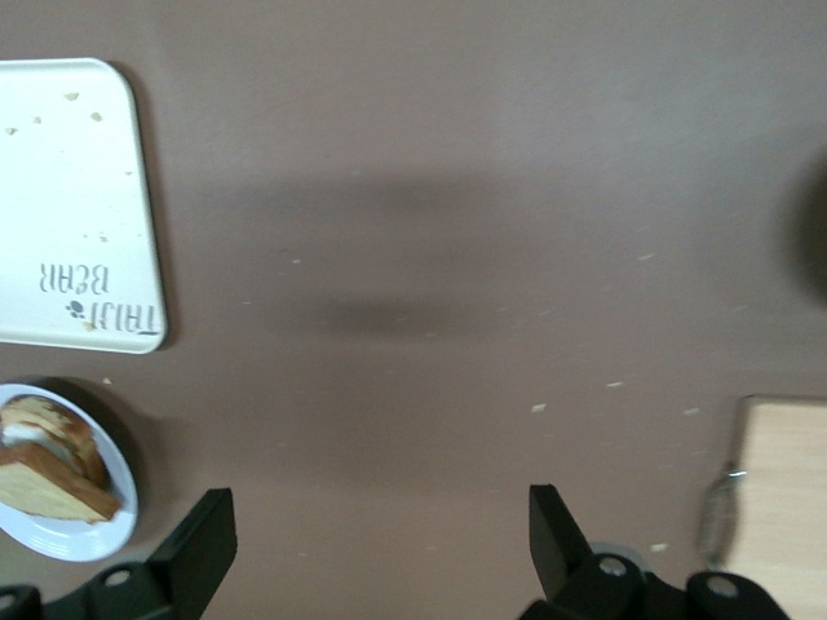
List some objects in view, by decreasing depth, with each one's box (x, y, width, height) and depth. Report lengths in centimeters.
white plate: [0, 384, 138, 178], 57.3 cm
white tray: [0, 59, 167, 294], 49.1 cm
bread slice: [0, 395, 109, 92], 49.1 cm
bread slice: [0, 443, 120, 80], 47.1 cm
wooden cutting board: [725, 397, 102, 223], 41.4 cm

